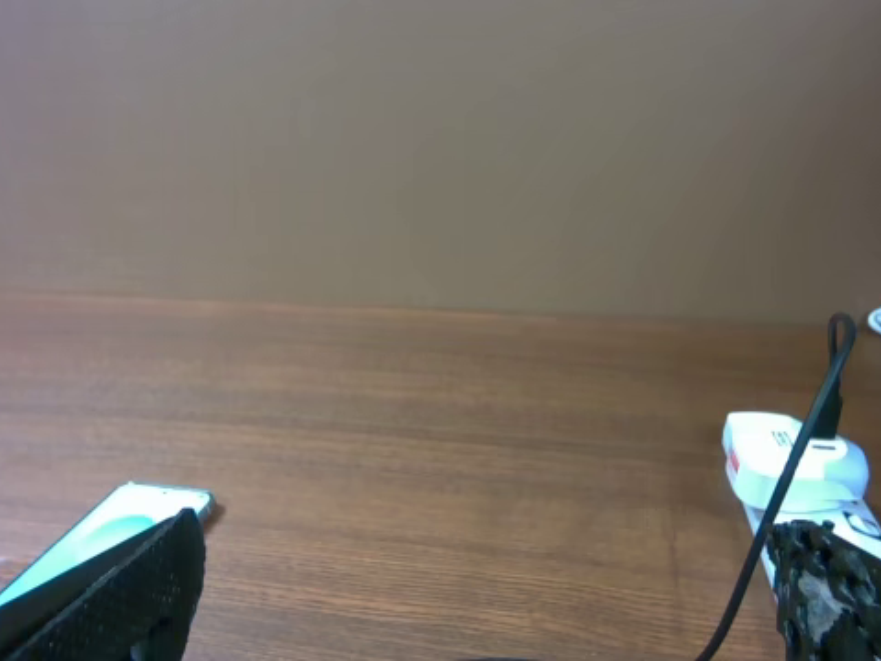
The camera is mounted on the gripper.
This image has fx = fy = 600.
Ignoring sideways offset, the phone is ahead of the fingertips along the gripper's axis by 0.210m.
Relative to the end effector, the phone falls on the left.
